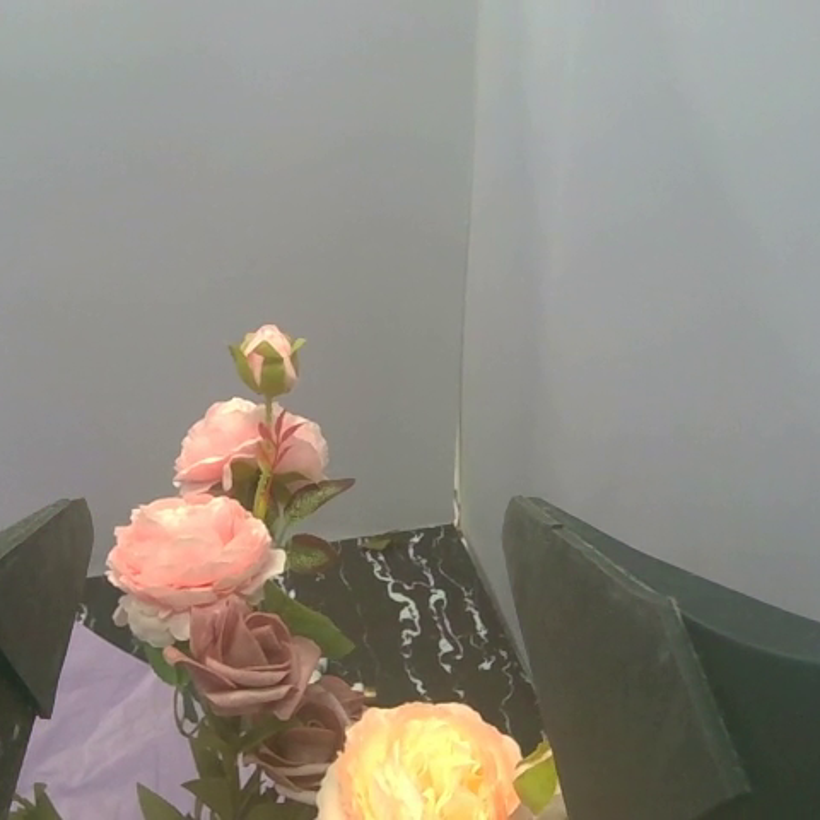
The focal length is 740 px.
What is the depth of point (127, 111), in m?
0.69
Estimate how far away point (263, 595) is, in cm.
30.8
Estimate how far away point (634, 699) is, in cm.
9.1
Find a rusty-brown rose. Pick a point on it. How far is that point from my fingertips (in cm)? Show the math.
Where the fingertips would meet: pixel (295, 513), depth ≈ 14.9 cm
Rusty-brown rose: pixel (251, 661), depth ≈ 26.2 cm
Ahead = object depth - fingertip depth = 26.2 - 14.9 = 11.3 cm
Right of the fingertips ≈ -1.7 cm
Down from the fingertips ≈ 6.7 cm
Total distance = √(ahead² + right² + down²) = √(11.3² + (-1.7)² + 6.7²) = 13.2 cm
